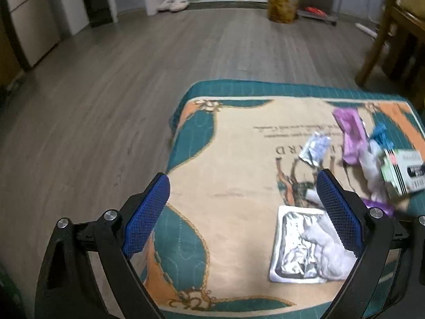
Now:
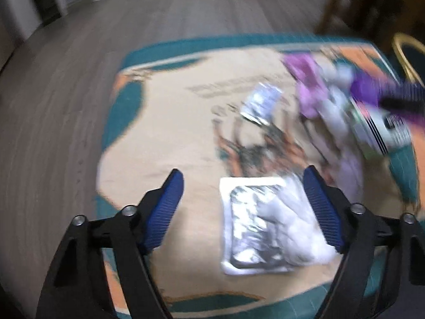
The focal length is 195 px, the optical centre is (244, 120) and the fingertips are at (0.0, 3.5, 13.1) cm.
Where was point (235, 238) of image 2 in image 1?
[284, 253]
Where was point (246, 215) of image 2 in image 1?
[295, 235]
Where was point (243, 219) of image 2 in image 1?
[292, 238]
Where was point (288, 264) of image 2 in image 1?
[321, 276]
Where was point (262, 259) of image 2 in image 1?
[302, 271]
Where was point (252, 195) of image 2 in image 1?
[301, 220]
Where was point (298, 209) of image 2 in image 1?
[333, 234]
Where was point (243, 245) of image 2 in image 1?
[289, 258]
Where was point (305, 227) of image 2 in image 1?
[337, 249]
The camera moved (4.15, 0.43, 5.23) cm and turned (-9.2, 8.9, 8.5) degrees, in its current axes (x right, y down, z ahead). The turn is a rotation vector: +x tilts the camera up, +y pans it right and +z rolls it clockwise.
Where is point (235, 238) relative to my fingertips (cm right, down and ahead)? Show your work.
Match in image 1: (284, 253)
Lens distortion: too large to triangulate
Depth ≈ 15.2 cm
Right of the camera ≈ -0.8 cm
Down from the camera ≈ 10.6 cm
From the fingertips = (right, down, depth) - fingertips = (-0.8, 10.6, 15.2) - (0.0, 3.5, 13.1) = (-0.8, 7.1, 2.1) cm
Is that point where the fingertips would close? no
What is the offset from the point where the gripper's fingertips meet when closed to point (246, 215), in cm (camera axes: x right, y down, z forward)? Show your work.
Match in image 1: (295, 235)
Lens distortion: too large to triangulate
Depth ≈ 16.3 cm
Right of the camera ≈ 0.2 cm
Down from the camera ≈ 8.7 cm
From the fingertips = (right, down, depth) - fingertips = (0.2, 8.7, 16.3) - (0.0, 3.5, 13.1) = (0.2, 5.2, 3.2) cm
Is that point where the fingertips would close? no
